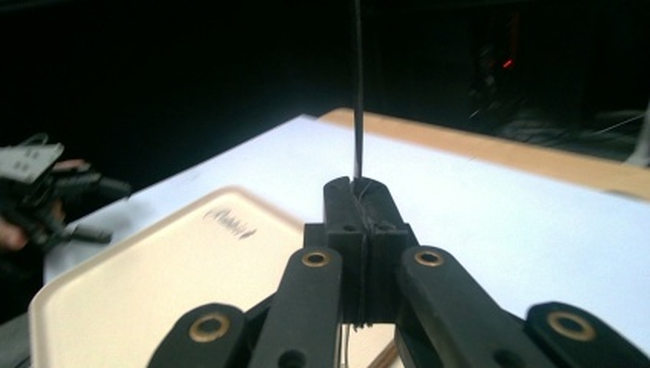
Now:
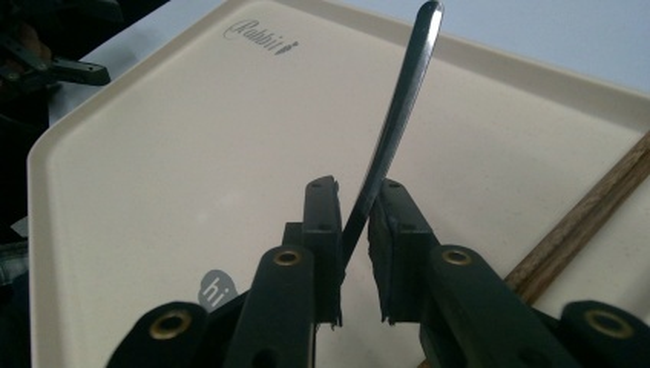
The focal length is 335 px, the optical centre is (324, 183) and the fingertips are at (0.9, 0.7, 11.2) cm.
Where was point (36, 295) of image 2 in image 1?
out of view
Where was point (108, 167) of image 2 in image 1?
[104, 314]
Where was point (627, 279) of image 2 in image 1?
out of view
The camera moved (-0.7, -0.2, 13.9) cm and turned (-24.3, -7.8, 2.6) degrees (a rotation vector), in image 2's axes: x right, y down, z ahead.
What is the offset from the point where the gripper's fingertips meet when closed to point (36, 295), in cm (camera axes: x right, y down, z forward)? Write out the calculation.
Same point in image 1: out of view, so can't triangulate
Depth by eye ~ 17.8 cm
Right of the camera ~ -15.5 cm
Down from the camera ~ 6.0 cm
From the fingertips = (right, down, depth) - fingertips = (-15.5, 6.0, 17.8) - (0.9, 0.7, 11.2) = (-16.4, 5.3, 6.6) cm
Between the fingers? no
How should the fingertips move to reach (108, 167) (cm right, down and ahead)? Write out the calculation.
Same point in image 1: (104, 314)
Lens distortion: small
With the camera's turn undone = (104, 314) rotated by (24.3, 7.8, -2.6) degrees = (179, 169)
Parallax in x = 179 - 108 = 71 px
Pixels from centre = 179 - 324 = -145 px
Depth = (focal length * move right - pixels from centre * move ahead) / parallax = (335 * (-0.7) - (-145) * 13.9) / 71 = (-234.5 - (-2015.5)) / 71 = 1781 / 71 = 25.1 cm
Right of the camera ~ -16.4 cm
Down from the camera ~ -1.2 cm
From the fingertips = (right, down, depth) - fingertips = (-16.4, -1.2, 25.1) - (0.9, 0.7, 11.2) = (-17.3, -1.9, 13.9) cm
Between the fingers? no
